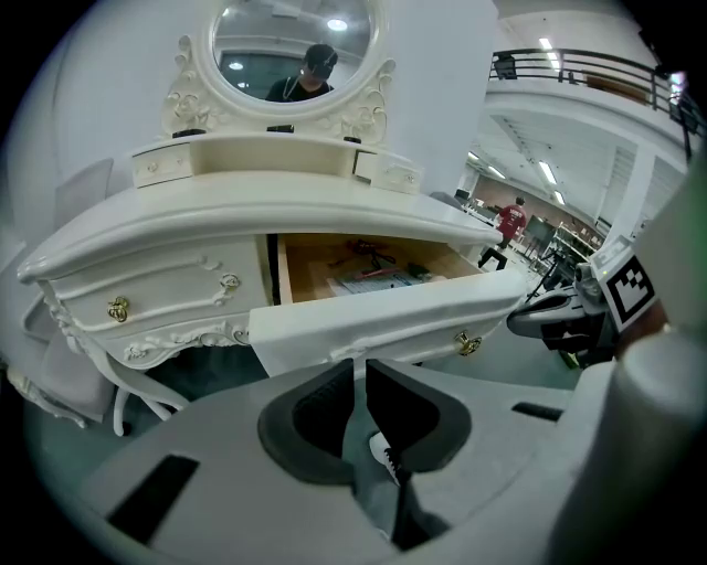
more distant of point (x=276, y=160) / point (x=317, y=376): point (x=276, y=160)
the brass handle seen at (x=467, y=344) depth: 0.156 metres
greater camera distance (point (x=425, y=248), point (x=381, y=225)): point (x=425, y=248)
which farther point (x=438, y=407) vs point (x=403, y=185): point (x=403, y=185)
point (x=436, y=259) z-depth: 0.329 metres
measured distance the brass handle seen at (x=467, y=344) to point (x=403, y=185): 0.360 metres
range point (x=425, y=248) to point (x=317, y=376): 0.347 metres
